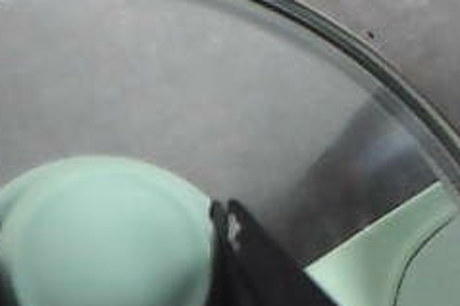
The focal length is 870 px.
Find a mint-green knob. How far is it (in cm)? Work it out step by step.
Position in the image: (104, 239)
Endpoints: (0, 289), (211, 270)
Apparent size = sqrt((211 - 0)**2 + (289 - 270)**2) = 212 px
Actual size ~ 2.6 cm
Distance = focal length * actual size / apparent size = 870 * 2.6 / 212 = 10.7 cm
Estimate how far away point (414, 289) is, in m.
0.361
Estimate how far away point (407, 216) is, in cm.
37.6
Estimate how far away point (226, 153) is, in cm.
41.2
